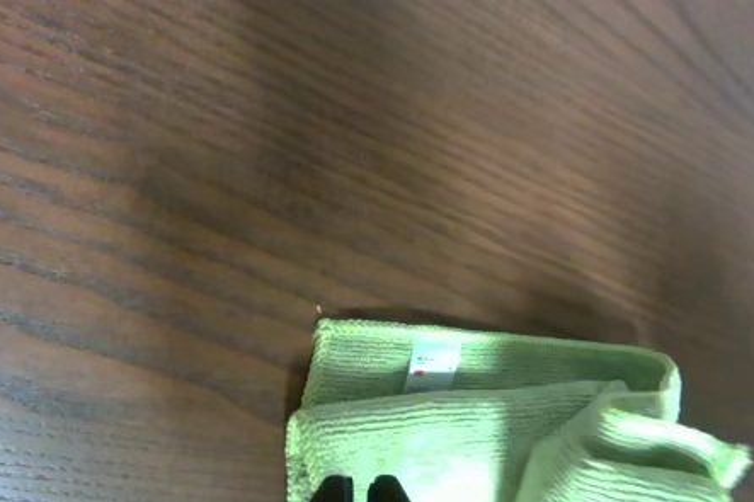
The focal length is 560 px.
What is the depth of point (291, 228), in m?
0.185
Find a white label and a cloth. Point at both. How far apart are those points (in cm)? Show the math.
White label: at (438, 351), depth ~ 20.6 cm
Cloth: at (569, 490), depth ~ 15.4 cm
Difference in the image plane ~ 4.6 cm
Depth difference = 20.6 - 15.4 = 5.2 cm
Distance = sqrt(difference in the image plane**2 + depth difference**2) = sqrt(4.6**2 + 5.2**2) = 6.9 cm
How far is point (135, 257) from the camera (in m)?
0.165
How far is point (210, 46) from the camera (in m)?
0.172
